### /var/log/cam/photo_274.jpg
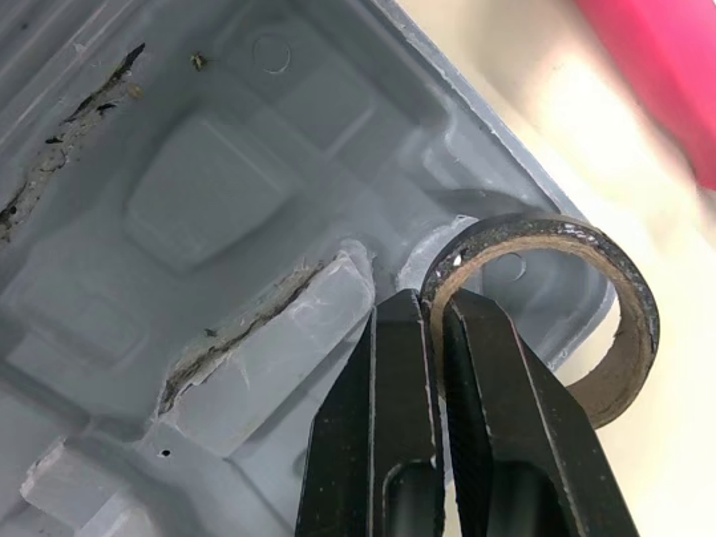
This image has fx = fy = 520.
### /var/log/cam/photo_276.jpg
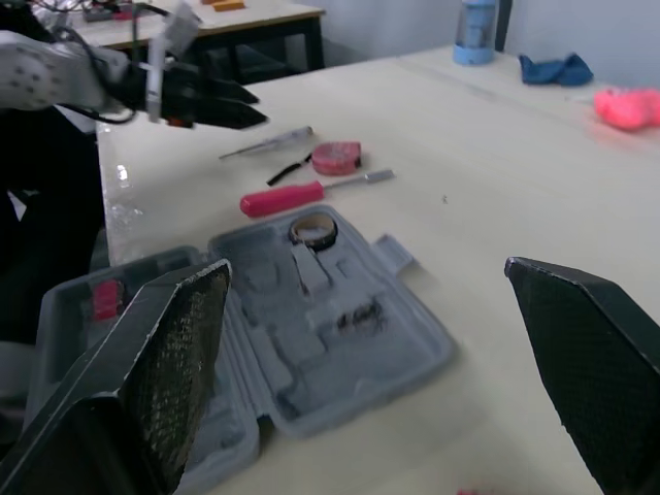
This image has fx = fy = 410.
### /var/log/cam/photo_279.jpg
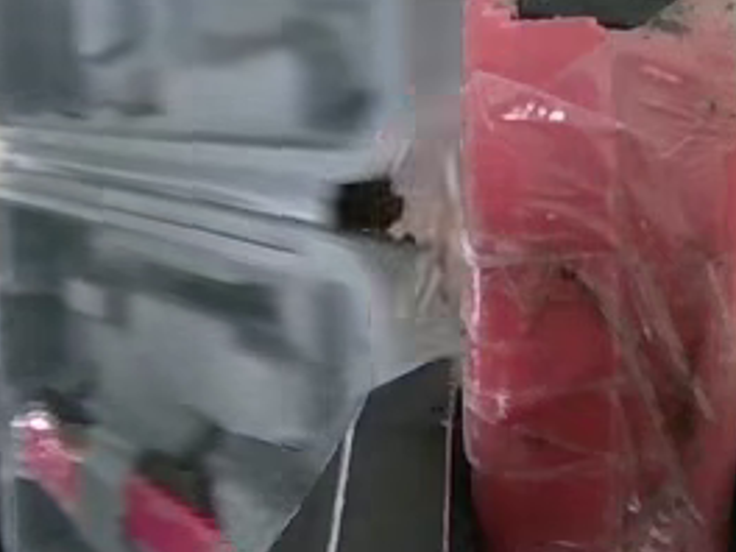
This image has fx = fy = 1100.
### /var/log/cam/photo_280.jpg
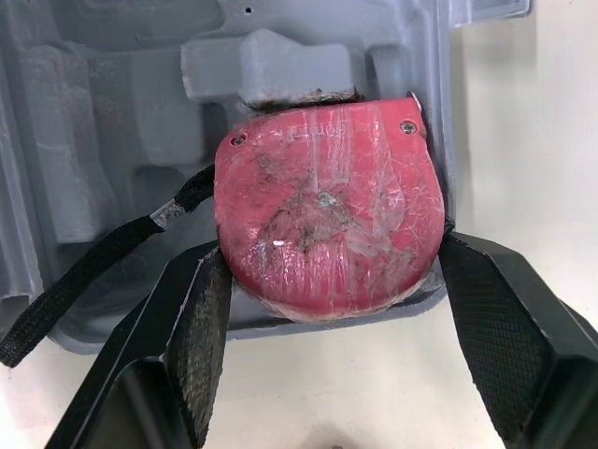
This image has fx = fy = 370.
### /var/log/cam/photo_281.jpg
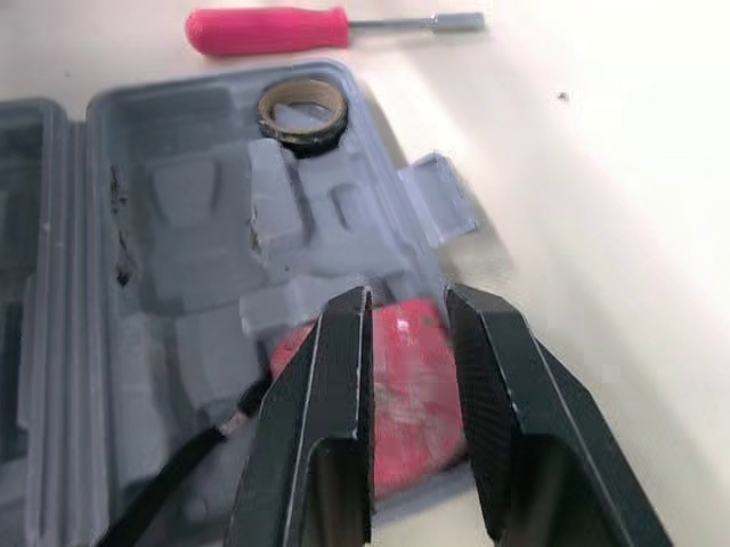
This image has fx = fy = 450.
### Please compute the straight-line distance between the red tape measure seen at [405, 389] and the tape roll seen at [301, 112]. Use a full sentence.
The distance from the red tape measure seen at [405, 389] to the tape roll seen at [301, 112] is 14.0 centimeters.

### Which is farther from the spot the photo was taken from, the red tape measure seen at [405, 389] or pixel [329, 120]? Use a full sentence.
Of the red tape measure seen at [405, 389] and pixel [329, 120], the one with the larger depth is pixel [329, 120].

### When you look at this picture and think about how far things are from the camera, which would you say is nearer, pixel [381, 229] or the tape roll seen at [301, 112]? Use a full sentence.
Between pixel [381, 229] and the tape roll seen at [301, 112], the one more in the foreground is pixel [381, 229].

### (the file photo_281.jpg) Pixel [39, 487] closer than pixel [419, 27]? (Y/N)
Y.

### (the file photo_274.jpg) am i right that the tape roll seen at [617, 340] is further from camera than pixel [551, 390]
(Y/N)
Y.

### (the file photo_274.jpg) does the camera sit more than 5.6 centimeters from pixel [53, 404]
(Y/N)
Y.

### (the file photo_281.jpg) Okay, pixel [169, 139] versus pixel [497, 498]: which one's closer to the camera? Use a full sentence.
Weighing pixel [169, 139] against pixel [497, 498] for camera distance, the nearer is pixel [497, 498].

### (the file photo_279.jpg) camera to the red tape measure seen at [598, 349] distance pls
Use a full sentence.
The distance from the camera to the red tape measure seen at [598, 349] is 6.6 centimeters.

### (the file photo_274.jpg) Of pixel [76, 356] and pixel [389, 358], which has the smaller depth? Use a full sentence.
Of pixel [76, 356] and pixel [389, 358], the one in front from the camera's view is pixel [389, 358].

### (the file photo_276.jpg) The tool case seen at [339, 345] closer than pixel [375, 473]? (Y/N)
N.

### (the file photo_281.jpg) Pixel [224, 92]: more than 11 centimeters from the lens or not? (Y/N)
Y.

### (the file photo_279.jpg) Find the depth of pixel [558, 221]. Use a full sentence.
Seen from the camera, pixel [558, 221] lies at a depth of 6.6 centimeters.

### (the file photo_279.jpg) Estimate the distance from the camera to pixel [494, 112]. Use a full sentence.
The photo places pixel [494, 112] at a depth of 6.7 centimeters.

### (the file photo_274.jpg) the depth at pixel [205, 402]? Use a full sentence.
In camera coordinates, pixel [205, 402] has a depth of 11.7 centimeters.

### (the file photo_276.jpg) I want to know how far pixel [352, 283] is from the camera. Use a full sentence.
Pixel [352, 283] is at a depth of 31.2 centimeters.

